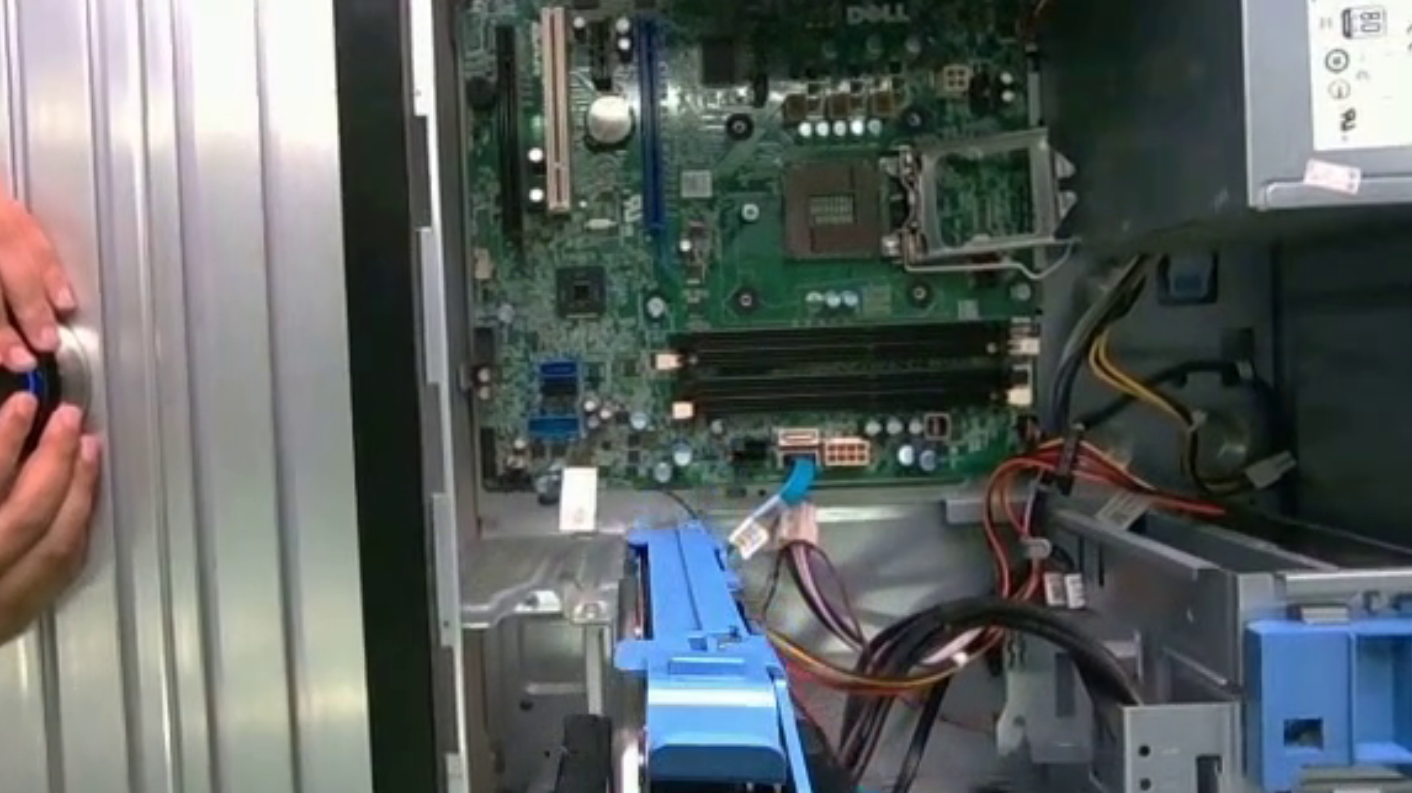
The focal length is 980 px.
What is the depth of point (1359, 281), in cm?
36.9
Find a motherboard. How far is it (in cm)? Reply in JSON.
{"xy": [767, 210], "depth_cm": 42.0}
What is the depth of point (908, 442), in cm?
41.9
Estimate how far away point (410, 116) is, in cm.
27.3
